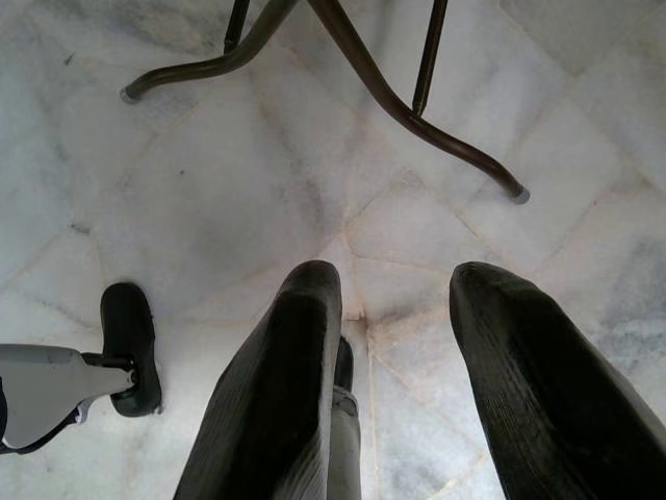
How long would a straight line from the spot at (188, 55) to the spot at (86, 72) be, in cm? around 16.8 centimetres
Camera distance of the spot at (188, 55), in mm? around 683 millimetres
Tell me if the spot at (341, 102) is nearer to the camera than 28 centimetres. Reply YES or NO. NO
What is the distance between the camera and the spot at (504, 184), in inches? around 24.2 inches
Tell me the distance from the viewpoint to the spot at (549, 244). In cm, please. around 65.5 centimetres
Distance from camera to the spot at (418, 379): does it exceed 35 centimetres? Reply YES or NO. YES
